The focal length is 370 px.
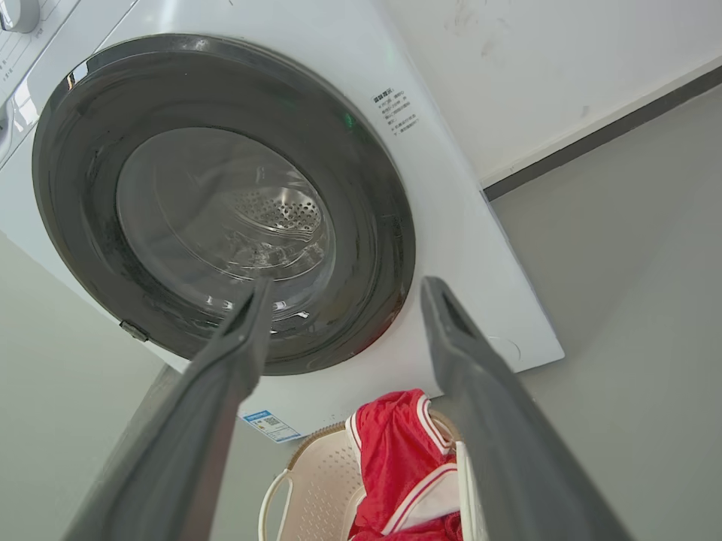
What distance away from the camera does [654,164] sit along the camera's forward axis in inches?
32.78

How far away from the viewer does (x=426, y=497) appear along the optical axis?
0.537m

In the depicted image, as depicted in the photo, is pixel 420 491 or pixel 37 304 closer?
pixel 420 491

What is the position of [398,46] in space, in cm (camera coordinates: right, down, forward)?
(3.5, -21.3, 35.0)

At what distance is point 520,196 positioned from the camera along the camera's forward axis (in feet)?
3.406

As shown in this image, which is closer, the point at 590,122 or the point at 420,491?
the point at 420,491

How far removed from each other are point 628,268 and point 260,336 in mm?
787

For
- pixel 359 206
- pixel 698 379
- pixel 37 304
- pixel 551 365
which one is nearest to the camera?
pixel 359 206

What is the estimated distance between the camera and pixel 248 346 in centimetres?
9.2

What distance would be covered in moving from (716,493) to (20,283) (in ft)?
5.505

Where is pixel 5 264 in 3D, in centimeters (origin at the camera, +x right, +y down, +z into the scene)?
(-114.0, -1.7, 109.4)

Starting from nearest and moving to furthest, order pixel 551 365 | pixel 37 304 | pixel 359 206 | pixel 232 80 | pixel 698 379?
pixel 232 80, pixel 359 206, pixel 698 379, pixel 551 365, pixel 37 304

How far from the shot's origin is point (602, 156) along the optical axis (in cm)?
95.2

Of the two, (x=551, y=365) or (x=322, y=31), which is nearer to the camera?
(x=322, y=31)

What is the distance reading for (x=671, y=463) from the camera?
0.464 metres

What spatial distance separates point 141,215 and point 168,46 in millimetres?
264

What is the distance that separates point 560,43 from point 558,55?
25 millimetres

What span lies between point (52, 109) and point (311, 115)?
284mm

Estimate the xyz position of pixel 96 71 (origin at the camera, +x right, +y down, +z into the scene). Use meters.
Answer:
(-0.259, -0.195, 0.339)

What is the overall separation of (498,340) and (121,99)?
1.917 feet

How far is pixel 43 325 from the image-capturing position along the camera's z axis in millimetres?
1138

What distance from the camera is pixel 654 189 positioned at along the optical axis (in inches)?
30.89

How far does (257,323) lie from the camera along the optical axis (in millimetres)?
97
